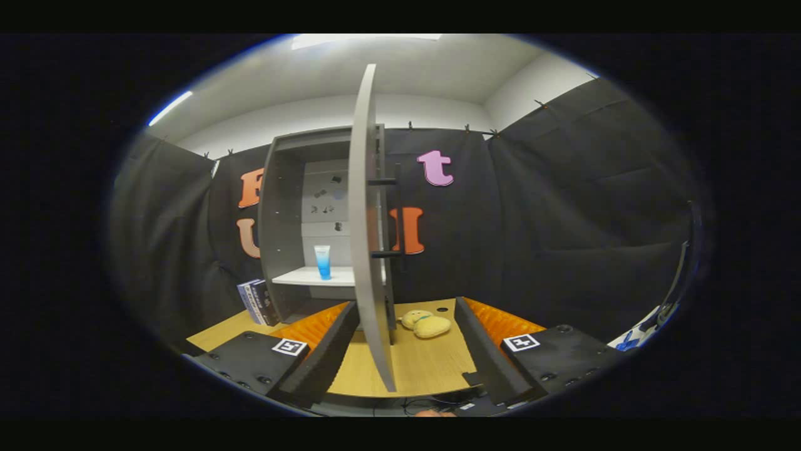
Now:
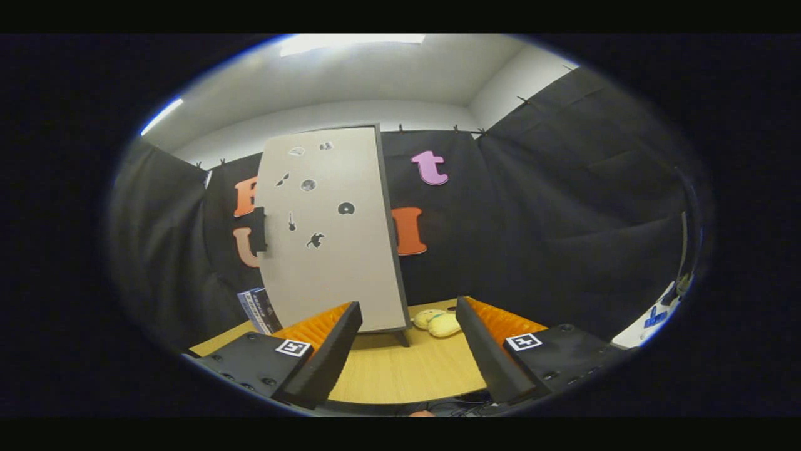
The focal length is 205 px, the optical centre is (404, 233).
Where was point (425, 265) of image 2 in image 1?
[420, 265]
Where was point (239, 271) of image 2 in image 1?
[241, 260]
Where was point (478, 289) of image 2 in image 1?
[471, 293]
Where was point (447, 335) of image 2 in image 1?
[430, 337]
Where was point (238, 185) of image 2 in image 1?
[244, 176]
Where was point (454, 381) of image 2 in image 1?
[428, 384]
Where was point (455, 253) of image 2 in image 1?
[453, 255]
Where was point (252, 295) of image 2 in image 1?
[251, 287]
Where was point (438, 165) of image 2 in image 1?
[444, 166]
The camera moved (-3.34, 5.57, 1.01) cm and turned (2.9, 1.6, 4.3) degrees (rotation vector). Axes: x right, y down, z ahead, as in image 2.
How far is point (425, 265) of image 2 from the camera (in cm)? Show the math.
Same point in image 1: (420, 265)
Lens distortion: small
Corrected for the turn = (420, 265) rotated by (-2.9, -1.6, -4.3) degrees = (417, 275)
Parallax in y = 275 − 265 = 10 px
Pixels from centre = 275 − 233 = 42 px
Depth = (focal length × move down − pixels from centre × move ahead) / parallax = (205 × 5.57 − 42 × 1.01) / 10 = (1141.85 − 42.42) / 10 = 1099.43 / 10 = 109.9 cm
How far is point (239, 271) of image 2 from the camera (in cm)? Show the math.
Same point in image 1: (241, 260)
Lens distortion: too large to triangulate
Depth by eye ≈ 89.9 cm
